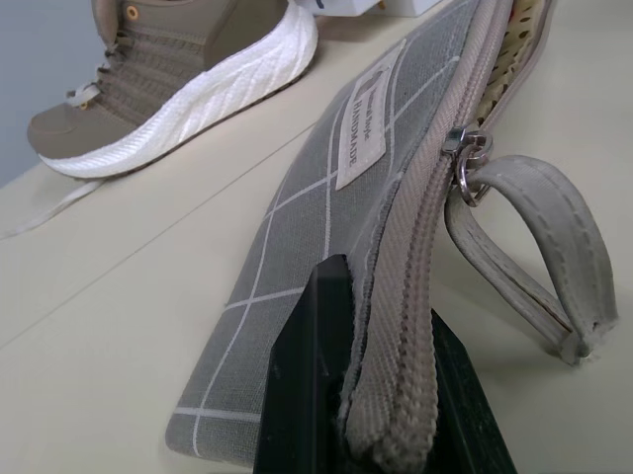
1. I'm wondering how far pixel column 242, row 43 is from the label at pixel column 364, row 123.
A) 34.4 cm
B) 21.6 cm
B
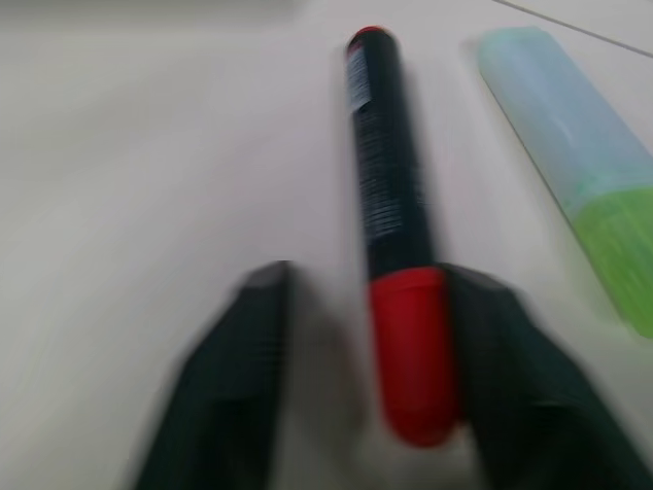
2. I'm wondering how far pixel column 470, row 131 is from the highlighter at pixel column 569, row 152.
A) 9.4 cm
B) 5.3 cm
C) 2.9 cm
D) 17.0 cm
C
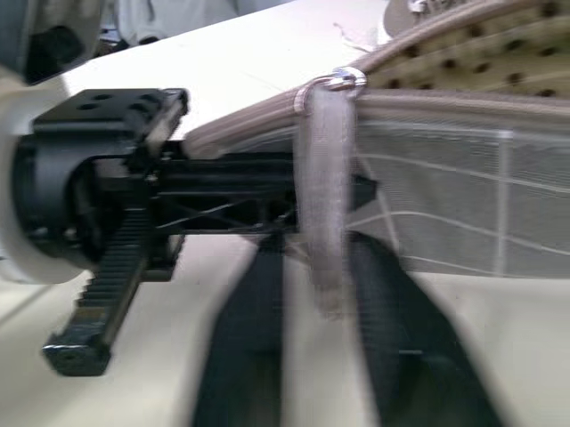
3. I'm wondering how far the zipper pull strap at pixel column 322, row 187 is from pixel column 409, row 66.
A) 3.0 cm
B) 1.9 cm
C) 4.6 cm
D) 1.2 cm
C
